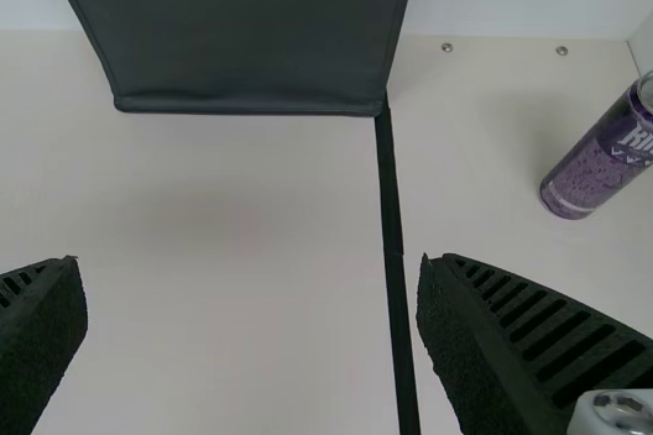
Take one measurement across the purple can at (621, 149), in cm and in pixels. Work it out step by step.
Actual span ≈ 5.3 cm
Endpoints: (598, 123), (641, 172)
Span in pixels = √((641 − 598)² + (172 − 123)²) = 65 px
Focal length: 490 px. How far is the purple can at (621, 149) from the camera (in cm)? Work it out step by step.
Distance = focal length × actual span / span in pixels = 490 × 5.3 / 65 = 40.0 cm
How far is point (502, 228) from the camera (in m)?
0.486
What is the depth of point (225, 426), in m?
0.404
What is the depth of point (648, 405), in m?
0.062
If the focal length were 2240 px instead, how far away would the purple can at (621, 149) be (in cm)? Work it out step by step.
Distance = focal length × actual span / span in pixels = 2240 × 5.3 / 65 = 182.6 cm
